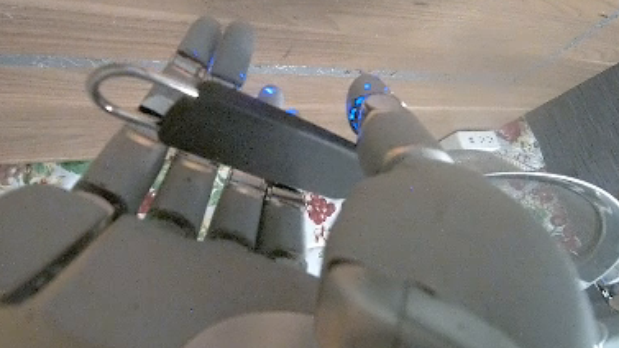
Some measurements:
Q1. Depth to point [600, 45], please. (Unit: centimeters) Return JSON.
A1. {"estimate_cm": 66.4}

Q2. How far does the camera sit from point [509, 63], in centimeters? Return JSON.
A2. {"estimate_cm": 64.0}

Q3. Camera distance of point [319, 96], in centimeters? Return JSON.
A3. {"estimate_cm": 57.2}

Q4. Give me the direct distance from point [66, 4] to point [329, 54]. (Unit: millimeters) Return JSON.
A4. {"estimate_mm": 299}

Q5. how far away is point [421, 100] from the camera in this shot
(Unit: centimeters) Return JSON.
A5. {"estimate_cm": 68.7}

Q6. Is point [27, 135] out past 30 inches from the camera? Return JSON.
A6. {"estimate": false}

